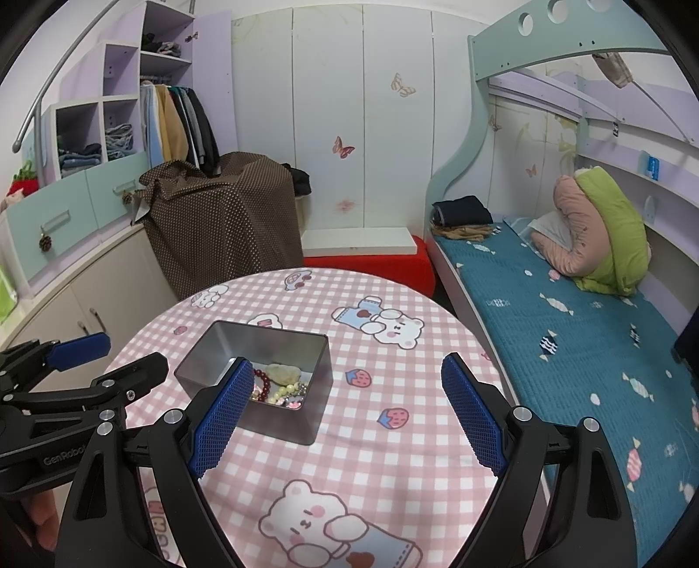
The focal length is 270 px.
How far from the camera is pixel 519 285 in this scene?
958mm

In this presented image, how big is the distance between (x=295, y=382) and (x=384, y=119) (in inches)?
58.56

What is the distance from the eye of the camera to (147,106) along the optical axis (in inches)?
29.36

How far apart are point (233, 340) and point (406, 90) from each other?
1.55 meters

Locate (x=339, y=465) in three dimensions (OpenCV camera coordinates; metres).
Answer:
(-0.005, 0.163, 0.214)

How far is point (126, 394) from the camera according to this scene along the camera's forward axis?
0.09m

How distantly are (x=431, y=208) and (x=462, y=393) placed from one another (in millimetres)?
1535

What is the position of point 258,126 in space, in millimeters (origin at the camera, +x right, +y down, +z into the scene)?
(-504, -961, 1317)

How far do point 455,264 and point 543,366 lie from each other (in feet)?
2.15

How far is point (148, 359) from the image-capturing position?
0.12 m

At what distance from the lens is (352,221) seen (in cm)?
163.9

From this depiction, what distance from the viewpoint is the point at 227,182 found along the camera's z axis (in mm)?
809

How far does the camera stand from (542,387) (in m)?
0.55

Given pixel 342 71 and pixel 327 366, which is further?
pixel 342 71

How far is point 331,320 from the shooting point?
402mm

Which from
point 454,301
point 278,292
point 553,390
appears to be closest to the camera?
point 278,292

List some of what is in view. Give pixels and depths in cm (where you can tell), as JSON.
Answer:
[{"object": "pale green stone", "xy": [284, 372], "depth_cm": 30.1}, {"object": "pink checked cloth", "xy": [393, 350], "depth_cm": 34.1}, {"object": "teal cover", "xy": [568, 328], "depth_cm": 71.2}, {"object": "rectangular metal tin", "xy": [245, 345], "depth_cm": 30.8}, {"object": "dark red bead bracelet", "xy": [261, 379]}]

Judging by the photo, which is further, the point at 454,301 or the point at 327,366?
the point at 454,301
